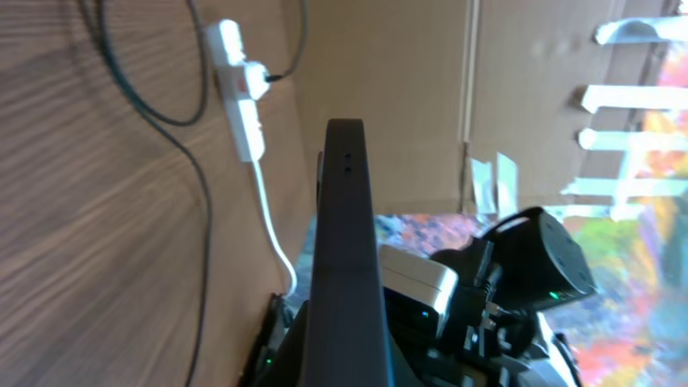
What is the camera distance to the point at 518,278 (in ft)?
0.759

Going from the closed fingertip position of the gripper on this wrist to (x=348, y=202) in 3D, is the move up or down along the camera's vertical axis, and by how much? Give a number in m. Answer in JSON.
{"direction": "up", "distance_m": 0.031}

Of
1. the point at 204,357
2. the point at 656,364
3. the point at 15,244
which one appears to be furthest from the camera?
the point at 656,364

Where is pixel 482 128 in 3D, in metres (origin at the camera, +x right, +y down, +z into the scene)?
(0.352, -0.168, 0.894)

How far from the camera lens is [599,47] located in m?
0.780

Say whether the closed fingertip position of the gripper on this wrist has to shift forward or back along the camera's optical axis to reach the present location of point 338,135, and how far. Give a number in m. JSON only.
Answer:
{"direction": "forward", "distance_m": 0.026}

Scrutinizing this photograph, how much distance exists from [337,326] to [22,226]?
0.874 feet

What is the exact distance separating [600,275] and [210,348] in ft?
3.781

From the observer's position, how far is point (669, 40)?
0.759 meters

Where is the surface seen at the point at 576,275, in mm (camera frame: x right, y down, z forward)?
(150, 53, 224)

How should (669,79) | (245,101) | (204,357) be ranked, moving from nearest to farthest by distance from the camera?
(204,357) → (245,101) → (669,79)

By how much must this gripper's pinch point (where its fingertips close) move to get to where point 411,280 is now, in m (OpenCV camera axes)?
(0.034, 0.009, 0.079)

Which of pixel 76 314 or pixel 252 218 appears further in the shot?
pixel 252 218

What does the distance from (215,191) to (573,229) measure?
998mm

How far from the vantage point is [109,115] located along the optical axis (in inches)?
11.89

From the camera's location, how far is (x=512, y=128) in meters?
0.887

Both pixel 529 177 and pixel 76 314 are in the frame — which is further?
pixel 529 177

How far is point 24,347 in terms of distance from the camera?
0.745ft

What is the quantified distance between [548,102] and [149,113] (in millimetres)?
866

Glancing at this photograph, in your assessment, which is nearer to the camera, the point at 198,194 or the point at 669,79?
the point at 198,194

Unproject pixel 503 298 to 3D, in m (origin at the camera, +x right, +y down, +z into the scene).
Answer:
(0.111, 0.073, 0.242)

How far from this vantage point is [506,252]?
9.40 inches

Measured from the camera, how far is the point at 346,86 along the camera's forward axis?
87.9cm

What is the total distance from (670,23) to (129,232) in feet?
3.500

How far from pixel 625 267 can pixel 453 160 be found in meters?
0.652

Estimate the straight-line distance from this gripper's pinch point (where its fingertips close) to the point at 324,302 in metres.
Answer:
0.027

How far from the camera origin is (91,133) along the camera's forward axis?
0.284 m
